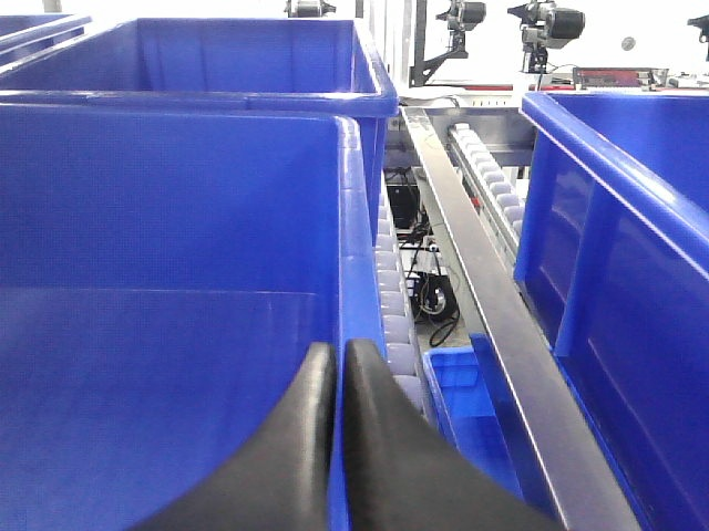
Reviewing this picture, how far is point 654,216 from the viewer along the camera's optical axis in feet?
0.837

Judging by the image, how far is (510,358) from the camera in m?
0.351

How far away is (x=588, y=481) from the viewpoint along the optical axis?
27.0 centimetres

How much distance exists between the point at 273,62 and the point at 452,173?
346 mm

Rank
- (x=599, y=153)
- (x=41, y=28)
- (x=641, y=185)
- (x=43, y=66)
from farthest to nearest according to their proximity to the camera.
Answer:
(x=41, y=28), (x=43, y=66), (x=599, y=153), (x=641, y=185)

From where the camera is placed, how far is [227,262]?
0.449 meters

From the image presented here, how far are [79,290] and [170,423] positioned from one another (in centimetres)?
17.5

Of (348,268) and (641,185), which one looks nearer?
(348,268)

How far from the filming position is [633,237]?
304mm

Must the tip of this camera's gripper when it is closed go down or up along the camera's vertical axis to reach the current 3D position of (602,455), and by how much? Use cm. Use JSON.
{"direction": "down", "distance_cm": 8.0}

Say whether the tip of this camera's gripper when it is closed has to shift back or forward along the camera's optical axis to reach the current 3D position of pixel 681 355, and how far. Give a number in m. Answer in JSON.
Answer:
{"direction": "forward", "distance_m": 0.145}

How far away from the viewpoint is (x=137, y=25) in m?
0.798

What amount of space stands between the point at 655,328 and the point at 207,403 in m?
0.266

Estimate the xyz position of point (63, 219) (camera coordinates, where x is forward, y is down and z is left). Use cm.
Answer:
(42.7, -1.7, 21.5)

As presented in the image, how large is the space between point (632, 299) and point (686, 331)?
50mm

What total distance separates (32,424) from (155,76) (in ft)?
2.011

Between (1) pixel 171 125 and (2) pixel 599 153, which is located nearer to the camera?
(2) pixel 599 153

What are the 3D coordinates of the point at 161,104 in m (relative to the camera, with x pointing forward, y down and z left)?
(0.394, -0.098, 0.129)

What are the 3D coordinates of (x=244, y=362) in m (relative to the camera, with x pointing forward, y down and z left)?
(0.389, 0.086, 0.069)

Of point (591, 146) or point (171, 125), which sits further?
point (171, 125)

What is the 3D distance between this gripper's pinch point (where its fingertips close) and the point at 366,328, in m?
0.063

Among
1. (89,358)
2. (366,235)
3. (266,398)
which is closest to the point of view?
(366,235)

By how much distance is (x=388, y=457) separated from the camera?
0.243 feet

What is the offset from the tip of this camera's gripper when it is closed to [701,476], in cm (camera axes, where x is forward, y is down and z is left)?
(12.9, 7.7, -16.4)

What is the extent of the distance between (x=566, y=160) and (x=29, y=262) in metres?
0.420

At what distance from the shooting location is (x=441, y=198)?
0.597 metres

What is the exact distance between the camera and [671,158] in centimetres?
45.7
